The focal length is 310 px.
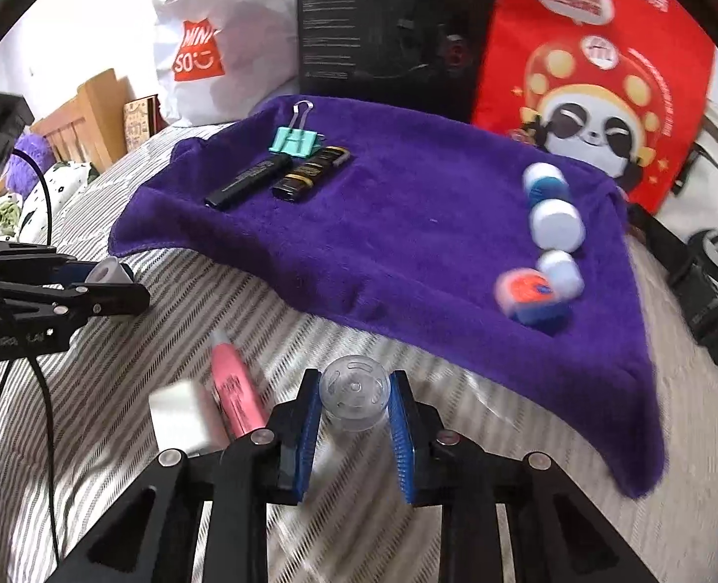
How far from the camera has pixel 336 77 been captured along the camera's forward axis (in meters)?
0.291

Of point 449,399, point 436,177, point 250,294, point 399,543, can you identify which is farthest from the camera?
point 436,177

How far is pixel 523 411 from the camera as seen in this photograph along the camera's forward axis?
122 millimetres

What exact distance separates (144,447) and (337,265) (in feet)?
0.419

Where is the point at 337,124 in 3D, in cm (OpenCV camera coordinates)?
(-2.1, -16.9, 27.6)

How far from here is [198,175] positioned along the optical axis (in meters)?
0.208

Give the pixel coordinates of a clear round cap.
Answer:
(355, 399)

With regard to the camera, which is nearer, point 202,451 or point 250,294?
point 202,451

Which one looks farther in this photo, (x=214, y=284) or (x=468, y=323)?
(x=214, y=284)

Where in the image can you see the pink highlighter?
(235, 386)

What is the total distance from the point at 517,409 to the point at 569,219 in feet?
0.404

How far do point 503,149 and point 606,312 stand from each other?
6.49 inches

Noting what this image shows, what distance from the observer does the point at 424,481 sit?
6.3cm

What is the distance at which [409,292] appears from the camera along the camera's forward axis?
4.69 inches

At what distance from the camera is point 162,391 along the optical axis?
10.0cm

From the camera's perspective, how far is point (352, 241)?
18.2cm

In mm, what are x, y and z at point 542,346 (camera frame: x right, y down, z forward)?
(72, 21, 103)

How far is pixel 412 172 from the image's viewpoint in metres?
0.235

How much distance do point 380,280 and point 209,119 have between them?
37.5 centimetres
